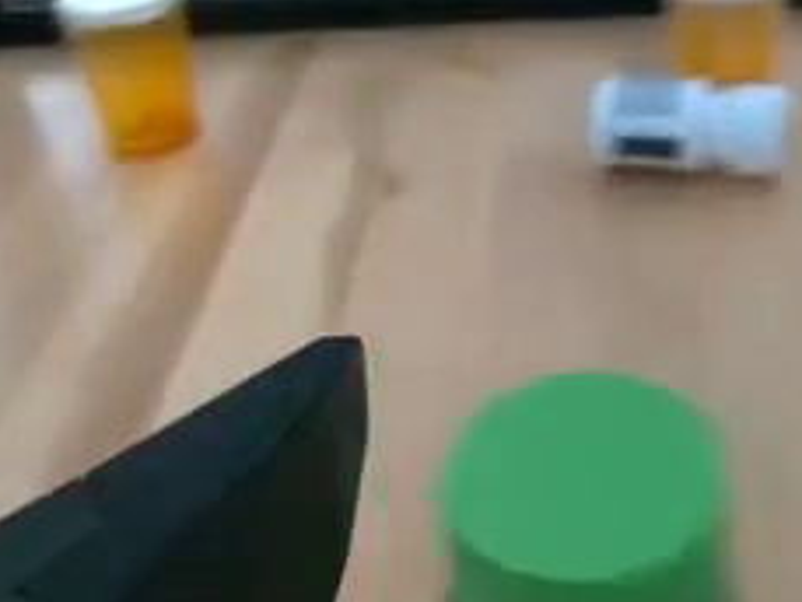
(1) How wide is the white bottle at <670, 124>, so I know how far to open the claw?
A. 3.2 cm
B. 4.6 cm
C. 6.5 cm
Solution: A. 3.2 cm
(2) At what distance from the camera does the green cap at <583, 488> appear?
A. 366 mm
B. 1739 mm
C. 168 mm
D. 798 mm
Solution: C. 168 mm
